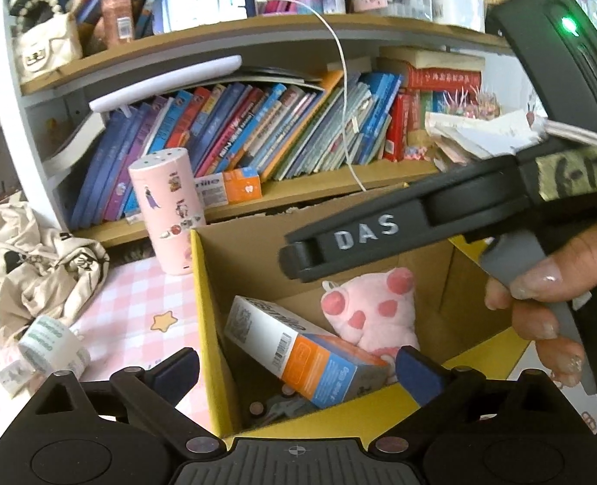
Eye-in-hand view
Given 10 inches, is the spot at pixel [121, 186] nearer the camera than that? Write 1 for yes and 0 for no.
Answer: 0
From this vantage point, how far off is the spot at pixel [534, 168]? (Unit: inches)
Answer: 3.0
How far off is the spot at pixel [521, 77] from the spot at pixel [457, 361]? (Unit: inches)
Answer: 27.0
